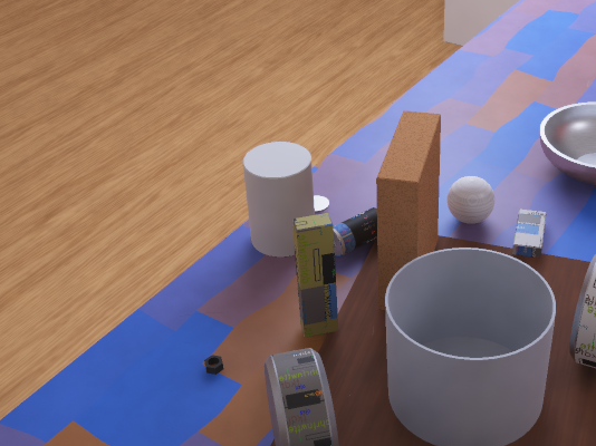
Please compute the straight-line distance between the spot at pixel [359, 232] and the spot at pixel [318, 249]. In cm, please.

12.6 cm

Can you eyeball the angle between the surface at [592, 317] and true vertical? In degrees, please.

31 deg

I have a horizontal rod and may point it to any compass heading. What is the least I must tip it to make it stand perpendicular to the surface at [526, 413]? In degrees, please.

1 deg

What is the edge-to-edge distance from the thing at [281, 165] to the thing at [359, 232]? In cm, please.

1.3 cm

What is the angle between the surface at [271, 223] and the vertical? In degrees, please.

0 deg

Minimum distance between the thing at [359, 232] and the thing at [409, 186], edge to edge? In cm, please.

1.2 cm

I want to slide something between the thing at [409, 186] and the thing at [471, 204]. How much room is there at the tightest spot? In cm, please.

2.3 cm

